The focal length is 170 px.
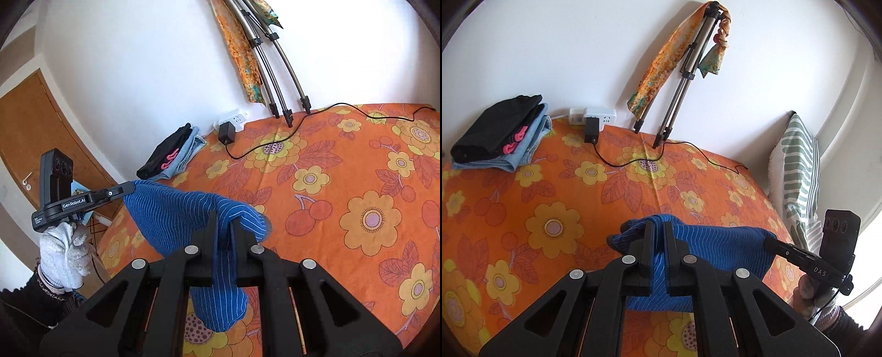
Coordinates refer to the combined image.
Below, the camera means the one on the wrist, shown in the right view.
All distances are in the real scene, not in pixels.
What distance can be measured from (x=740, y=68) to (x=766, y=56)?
156mm

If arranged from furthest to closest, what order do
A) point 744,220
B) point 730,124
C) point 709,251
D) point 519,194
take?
point 730,124 > point 744,220 > point 519,194 > point 709,251

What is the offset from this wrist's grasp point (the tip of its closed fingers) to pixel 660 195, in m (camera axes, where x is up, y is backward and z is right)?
(0.005, -0.265, 0.003)

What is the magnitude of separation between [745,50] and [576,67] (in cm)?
56.2

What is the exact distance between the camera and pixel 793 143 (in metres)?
0.62

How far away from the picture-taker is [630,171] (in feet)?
1.35

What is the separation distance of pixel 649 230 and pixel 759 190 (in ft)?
2.41

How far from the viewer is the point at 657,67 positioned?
398mm

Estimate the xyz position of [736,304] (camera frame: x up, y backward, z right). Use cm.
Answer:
(-5.4, -5.4, 3.4)

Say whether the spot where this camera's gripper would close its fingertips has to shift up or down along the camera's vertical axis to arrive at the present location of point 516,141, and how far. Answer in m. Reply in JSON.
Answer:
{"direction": "up", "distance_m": 0.121}

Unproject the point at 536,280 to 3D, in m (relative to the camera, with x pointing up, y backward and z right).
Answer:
(-0.141, -0.165, -0.176)

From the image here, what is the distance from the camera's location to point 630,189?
0.37 meters

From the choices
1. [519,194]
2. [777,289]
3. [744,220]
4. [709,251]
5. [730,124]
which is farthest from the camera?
[730,124]

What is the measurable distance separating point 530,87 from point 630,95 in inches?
13.19

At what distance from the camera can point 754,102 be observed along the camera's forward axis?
574 mm

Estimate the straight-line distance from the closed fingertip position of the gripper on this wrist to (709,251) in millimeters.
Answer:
70

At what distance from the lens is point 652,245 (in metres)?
0.09

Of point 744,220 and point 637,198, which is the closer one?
point 637,198

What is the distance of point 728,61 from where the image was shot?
435 mm

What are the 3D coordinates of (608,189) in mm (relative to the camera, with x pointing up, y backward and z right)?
(-14, -345, -108)

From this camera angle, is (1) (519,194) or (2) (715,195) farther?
(2) (715,195)

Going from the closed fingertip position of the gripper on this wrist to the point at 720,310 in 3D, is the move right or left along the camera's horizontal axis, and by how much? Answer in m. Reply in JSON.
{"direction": "right", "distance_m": 0.023}

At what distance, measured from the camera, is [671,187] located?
43.1 centimetres

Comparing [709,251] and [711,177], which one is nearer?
[709,251]

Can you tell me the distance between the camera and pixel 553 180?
298 mm

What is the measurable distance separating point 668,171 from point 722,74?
1.299ft

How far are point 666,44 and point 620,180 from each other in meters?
0.39
